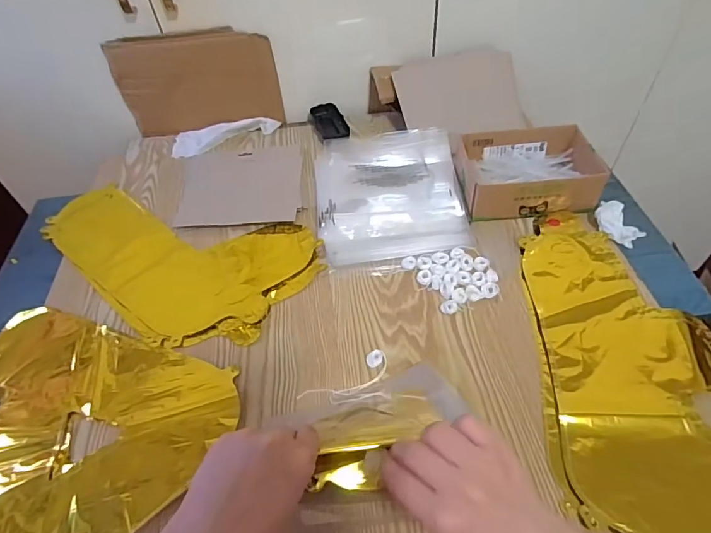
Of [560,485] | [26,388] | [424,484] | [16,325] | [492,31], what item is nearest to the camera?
[424,484]

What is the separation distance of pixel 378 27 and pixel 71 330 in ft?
2.305

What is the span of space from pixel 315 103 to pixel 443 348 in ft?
1.876

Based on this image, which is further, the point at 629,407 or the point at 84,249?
the point at 84,249

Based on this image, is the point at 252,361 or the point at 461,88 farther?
the point at 461,88

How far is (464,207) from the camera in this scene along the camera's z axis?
0.660m

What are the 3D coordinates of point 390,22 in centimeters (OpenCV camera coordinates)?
(6.3, -43.9, 78.9)

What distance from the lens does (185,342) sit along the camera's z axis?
0.551 metres

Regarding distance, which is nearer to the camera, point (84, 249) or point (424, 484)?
point (424, 484)

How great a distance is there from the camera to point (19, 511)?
1.414 feet

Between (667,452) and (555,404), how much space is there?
4.14 inches

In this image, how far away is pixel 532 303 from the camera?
0.562 m

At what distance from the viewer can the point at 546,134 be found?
2.276 feet

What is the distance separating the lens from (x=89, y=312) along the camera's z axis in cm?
58.8

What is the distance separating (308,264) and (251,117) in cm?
37.2

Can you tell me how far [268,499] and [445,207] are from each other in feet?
1.607

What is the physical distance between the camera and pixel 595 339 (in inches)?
20.40

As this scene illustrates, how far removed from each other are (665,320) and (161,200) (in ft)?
2.465

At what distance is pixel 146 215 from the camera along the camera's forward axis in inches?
28.33

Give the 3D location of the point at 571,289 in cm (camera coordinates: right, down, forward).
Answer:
(27.5, 3.0, 56.5)

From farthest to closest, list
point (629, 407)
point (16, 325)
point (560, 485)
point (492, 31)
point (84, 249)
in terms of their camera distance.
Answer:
point (492, 31) → point (84, 249) → point (16, 325) → point (629, 407) → point (560, 485)

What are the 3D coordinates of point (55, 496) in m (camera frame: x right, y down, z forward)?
(-0.307, 0.235, 0.442)

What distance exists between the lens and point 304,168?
75.8cm
